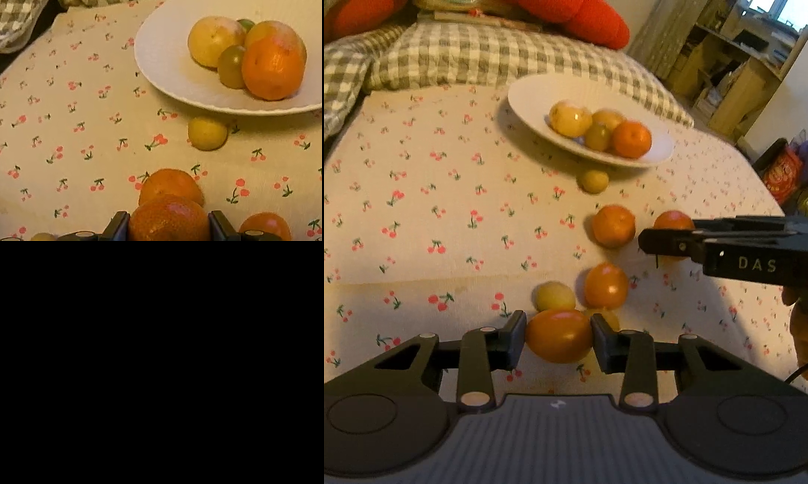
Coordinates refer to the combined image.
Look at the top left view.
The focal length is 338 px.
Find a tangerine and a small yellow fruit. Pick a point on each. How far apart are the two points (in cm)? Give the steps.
Tangerine: pixel (170, 234), depth ≈ 12.1 cm
Small yellow fruit: pixel (208, 134), depth ≈ 23.1 cm
Gap across the image ≈ 4.7 cm
Depth gap = 23.1 - 12.1 = 11.0 cm
Total distance = sqrt(gap across the image^2 + depth gap^2) = sqrt(4.7^2 + 11.0^2) = 12.0 cm
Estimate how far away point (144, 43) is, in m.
0.282
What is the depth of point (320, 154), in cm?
21.8
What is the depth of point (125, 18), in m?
0.391
